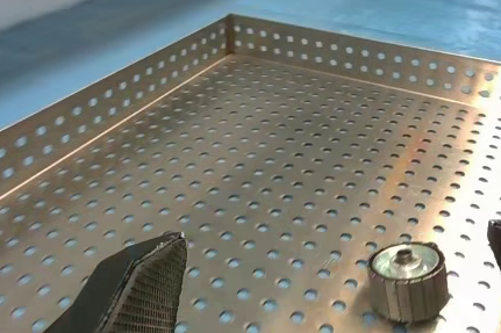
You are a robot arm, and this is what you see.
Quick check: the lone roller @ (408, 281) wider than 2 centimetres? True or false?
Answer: True
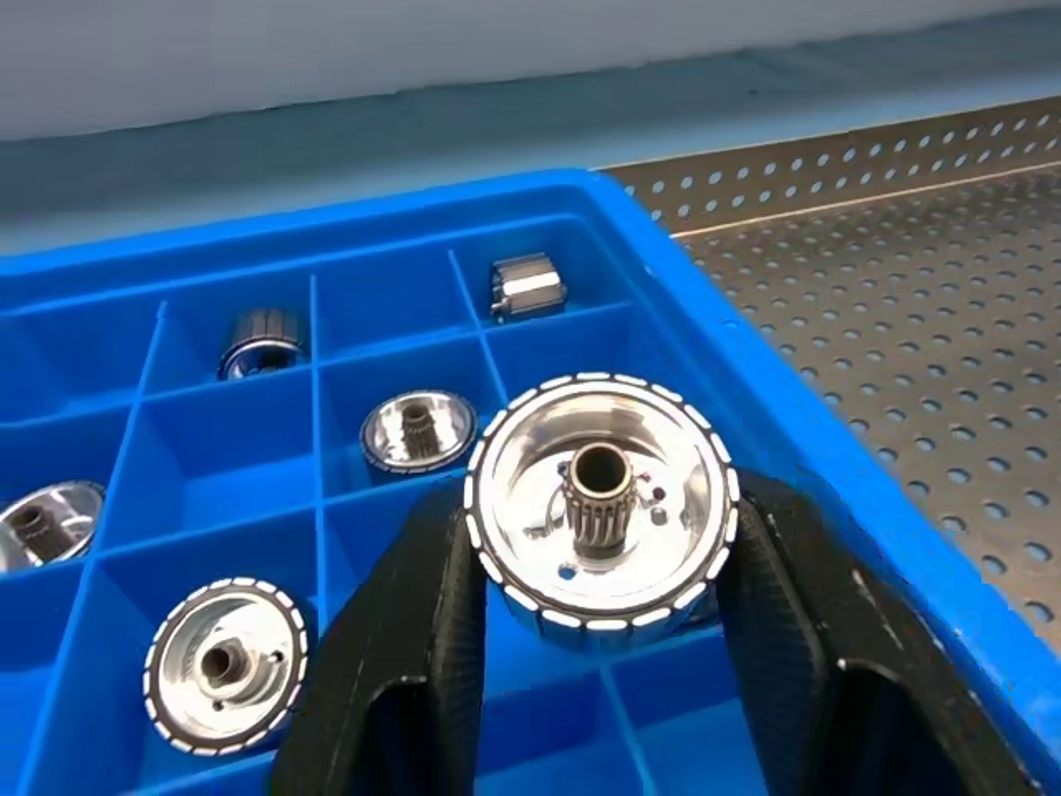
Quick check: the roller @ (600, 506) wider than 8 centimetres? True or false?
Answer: False
